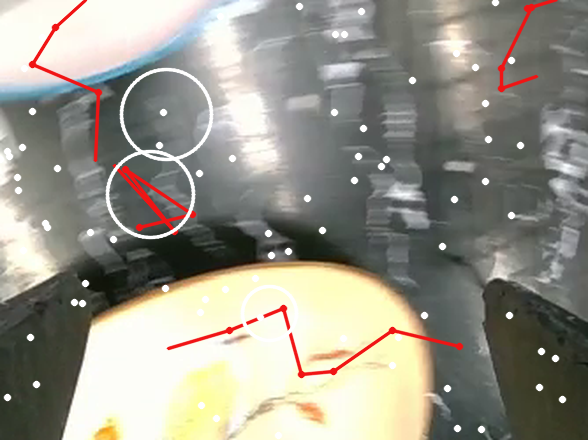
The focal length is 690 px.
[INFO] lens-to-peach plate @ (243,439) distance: 0.329 meters
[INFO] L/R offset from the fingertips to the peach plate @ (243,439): 0.025 meters to the left
